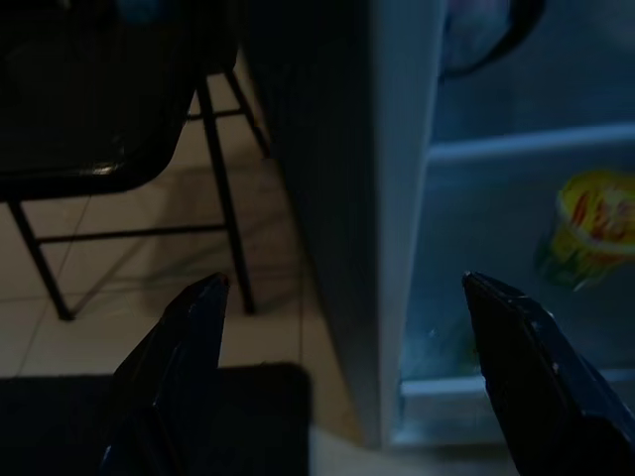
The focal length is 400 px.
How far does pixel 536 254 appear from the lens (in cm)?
32.2

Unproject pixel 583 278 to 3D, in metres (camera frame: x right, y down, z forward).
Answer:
(0.206, 0.029, 0.301)

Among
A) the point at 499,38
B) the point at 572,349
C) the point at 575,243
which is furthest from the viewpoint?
the point at 575,243

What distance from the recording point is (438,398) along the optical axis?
0.304 metres

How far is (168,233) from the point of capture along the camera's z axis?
685 millimetres

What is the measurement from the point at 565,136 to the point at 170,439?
214 millimetres

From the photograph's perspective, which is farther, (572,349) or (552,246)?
(552,246)

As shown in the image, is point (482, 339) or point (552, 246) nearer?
point (482, 339)

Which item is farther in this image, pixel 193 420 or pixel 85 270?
pixel 85 270

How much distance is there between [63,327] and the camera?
733 millimetres

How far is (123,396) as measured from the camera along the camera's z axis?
6.5cm

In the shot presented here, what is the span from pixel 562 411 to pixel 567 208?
0.258 meters

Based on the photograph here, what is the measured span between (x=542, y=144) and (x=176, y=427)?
20.2 cm

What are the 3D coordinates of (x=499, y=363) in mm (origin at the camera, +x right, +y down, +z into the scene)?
(40, 27, 86)

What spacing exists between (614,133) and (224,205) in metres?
0.460

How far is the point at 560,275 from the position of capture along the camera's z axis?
311 millimetres

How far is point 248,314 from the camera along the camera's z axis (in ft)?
2.286

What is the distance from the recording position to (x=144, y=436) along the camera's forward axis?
0.210 feet

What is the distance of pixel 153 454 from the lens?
0.066m

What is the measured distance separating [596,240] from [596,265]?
0.024 metres

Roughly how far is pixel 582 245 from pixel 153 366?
29.9 cm

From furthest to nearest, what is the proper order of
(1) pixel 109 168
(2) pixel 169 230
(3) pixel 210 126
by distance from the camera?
(2) pixel 169 230
(3) pixel 210 126
(1) pixel 109 168

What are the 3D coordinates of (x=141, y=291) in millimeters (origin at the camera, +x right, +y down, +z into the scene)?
(-338, 98, 761)
